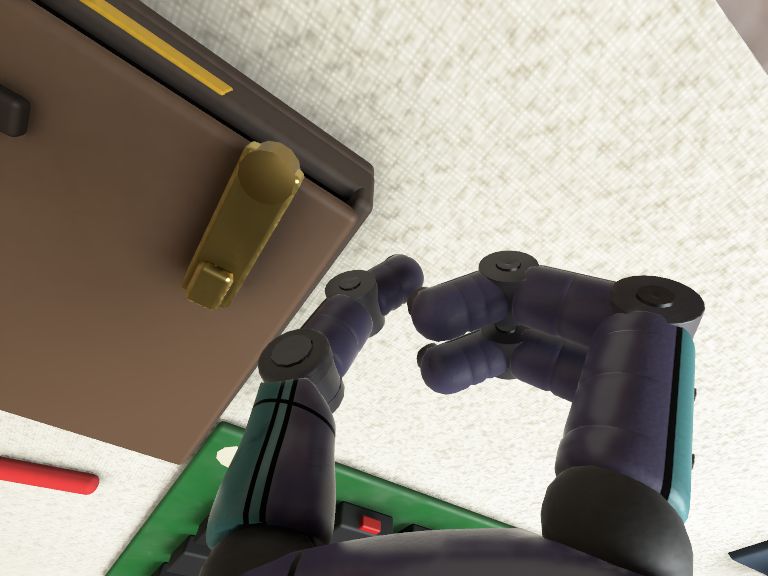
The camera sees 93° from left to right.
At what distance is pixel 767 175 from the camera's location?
0.168 meters

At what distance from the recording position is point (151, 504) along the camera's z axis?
1.165 feet

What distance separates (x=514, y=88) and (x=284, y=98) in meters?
0.093

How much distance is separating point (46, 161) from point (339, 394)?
0.403 feet

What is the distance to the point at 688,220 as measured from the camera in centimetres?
18.1

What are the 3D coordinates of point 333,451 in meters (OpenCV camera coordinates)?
(-0.008, 0.026, 0.058)

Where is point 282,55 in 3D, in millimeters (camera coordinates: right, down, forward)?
(-39, -89, 141)

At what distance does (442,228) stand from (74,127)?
14.4 cm

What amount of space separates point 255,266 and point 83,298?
72mm

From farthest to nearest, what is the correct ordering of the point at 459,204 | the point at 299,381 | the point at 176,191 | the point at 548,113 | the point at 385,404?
the point at 385,404
the point at 459,204
the point at 548,113
the point at 176,191
the point at 299,381

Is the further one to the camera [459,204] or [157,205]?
[459,204]

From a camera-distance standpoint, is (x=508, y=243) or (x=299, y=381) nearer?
(x=299, y=381)

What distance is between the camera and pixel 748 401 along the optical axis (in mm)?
263

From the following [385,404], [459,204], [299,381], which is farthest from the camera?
[385,404]

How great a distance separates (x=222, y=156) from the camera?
4.53 inches

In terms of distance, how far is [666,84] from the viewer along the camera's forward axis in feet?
0.481

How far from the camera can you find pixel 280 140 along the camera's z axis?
0.413ft

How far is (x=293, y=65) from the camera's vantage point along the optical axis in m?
0.143

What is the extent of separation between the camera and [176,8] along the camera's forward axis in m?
0.133

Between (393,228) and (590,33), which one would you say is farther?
(393,228)

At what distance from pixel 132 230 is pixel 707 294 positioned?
0.284m

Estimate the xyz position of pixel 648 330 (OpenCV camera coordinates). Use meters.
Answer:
(0.035, 0.006, 0.049)
